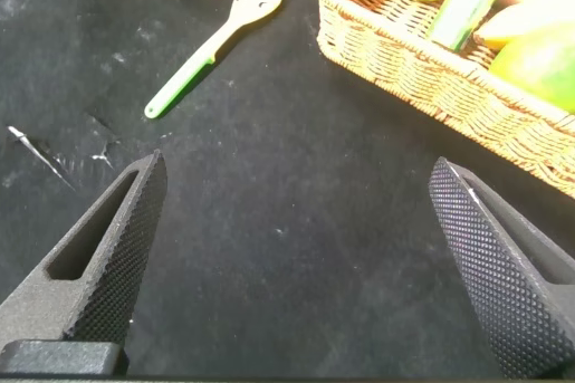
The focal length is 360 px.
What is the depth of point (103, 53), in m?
0.36
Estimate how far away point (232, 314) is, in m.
0.26
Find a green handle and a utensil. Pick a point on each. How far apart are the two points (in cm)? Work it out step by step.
Green handle: pixel (202, 58), depth ≈ 32.6 cm
Utensil: pixel (252, 12), depth ≈ 33.5 cm
Offset across the image ≈ 6.4 cm
Depth offset = 33.5 − 32.6 = 0.9 cm
Distance = √(offset across the image² + depth offset²) = √(6.4² + 0.9²) = 6.5 cm
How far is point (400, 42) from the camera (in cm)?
23.6
